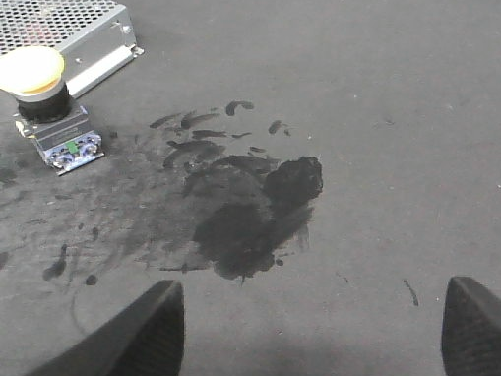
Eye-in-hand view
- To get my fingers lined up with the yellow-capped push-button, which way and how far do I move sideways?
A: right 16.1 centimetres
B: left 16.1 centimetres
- B: left 16.1 centimetres
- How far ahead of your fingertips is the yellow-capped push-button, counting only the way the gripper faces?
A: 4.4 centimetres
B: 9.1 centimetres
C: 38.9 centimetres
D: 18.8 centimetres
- D: 18.8 centimetres
